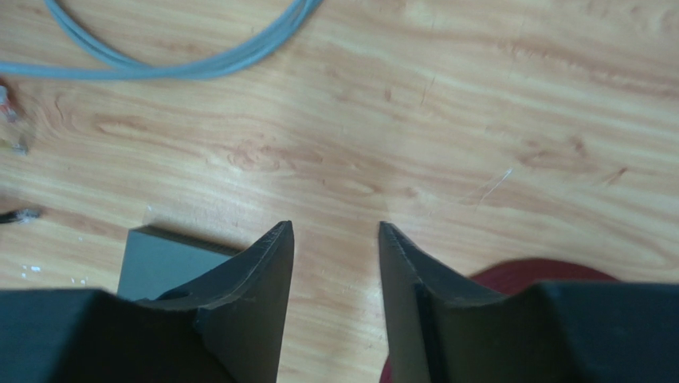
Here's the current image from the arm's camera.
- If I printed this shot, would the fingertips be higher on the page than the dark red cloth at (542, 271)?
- Yes.
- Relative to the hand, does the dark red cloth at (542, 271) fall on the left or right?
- right
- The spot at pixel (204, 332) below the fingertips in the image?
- Yes.
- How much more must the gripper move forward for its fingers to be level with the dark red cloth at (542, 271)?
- It's 47 mm.
